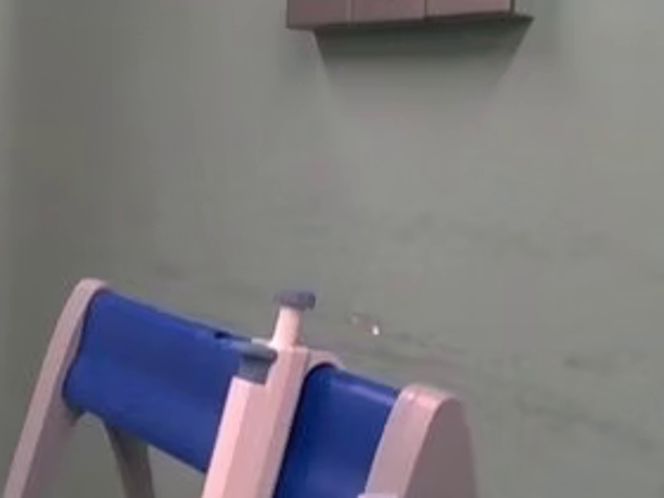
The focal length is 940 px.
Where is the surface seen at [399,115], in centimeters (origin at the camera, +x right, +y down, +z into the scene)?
(6.2, -12.5, 87.2)

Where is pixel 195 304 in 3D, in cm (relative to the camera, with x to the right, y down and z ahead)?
(-15.9, 6.5, 108.5)

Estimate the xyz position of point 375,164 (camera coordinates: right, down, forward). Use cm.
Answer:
(4.1, -8.0, 89.2)

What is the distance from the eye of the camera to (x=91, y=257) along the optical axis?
1.233m

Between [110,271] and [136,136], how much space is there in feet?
0.593

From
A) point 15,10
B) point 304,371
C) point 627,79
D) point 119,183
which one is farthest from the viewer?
point 15,10

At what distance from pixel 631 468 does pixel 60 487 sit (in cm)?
87.7

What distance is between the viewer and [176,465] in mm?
1083

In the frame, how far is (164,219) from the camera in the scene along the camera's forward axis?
1123mm

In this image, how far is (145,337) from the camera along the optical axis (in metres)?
0.521

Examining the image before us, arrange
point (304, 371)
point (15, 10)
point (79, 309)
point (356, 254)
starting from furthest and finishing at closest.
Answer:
point (15, 10)
point (356, 254)
point (79, 309)
point (304, 371)

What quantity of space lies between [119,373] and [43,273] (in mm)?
845

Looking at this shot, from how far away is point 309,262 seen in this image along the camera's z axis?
956 mm

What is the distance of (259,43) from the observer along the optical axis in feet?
3.268

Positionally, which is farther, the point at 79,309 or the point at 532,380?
the point at 532,380

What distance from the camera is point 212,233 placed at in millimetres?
1060

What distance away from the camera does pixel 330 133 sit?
0.932 metres

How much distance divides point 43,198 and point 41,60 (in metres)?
0.193

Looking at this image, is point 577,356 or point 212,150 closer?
point 577,356

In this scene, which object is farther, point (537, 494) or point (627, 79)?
point (537, 494)

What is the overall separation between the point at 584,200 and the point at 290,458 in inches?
16.41

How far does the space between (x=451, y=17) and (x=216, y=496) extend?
51.7 centimetres

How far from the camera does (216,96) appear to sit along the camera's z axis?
41.28 inches
